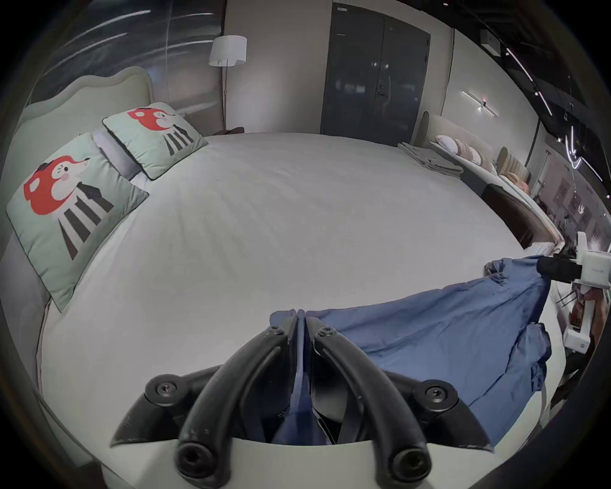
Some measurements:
Q1. How far is the surface at (221,232) from where the picture was taken?
A1. 30.9 cm

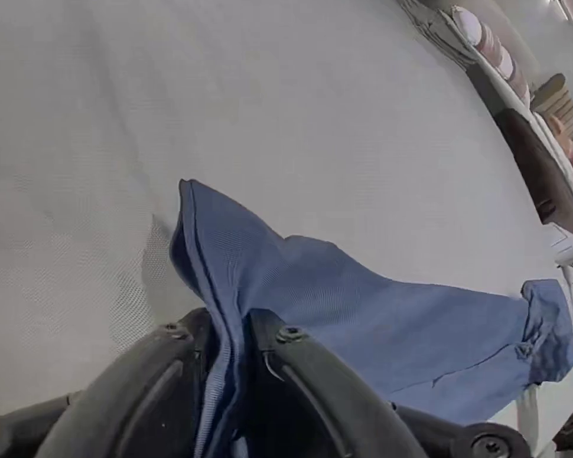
Q2. How far is the surface at (113,88) from where the picture was taken?
A2. 19.6 cm

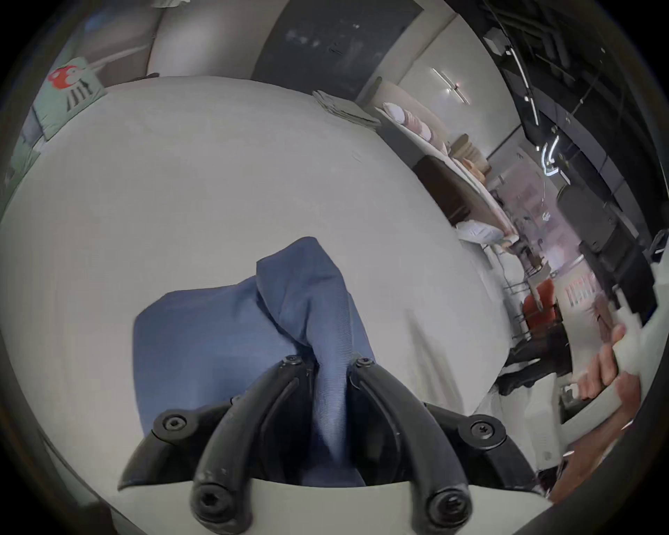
Q3. How far is the surface at (485,268) from where the picture was taken?
A3. 227.7 cm

